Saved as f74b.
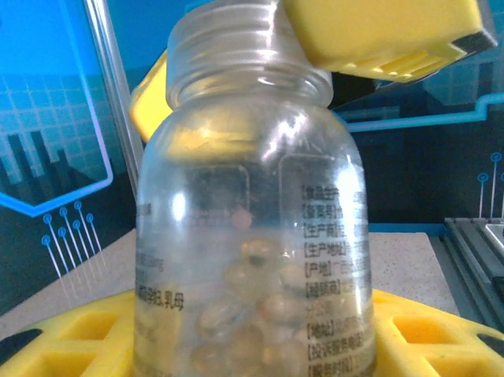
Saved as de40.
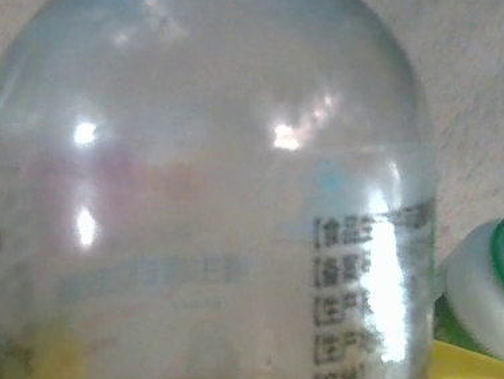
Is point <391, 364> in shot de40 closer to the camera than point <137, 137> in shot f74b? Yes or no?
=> yes
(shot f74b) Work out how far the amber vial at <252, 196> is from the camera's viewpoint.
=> about 1.9 inches
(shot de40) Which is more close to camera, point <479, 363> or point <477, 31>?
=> point <479, 363>
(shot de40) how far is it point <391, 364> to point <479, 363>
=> about 1.2 inches
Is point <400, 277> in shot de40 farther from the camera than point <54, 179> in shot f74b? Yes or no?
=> no
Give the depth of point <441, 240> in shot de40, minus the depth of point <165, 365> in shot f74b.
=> 9.3 inches
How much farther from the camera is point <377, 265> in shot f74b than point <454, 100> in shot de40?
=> 6.3 inches
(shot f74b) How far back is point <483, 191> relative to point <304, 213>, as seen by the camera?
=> about 21.1 inches
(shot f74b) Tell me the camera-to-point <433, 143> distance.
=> about 23.2 inches
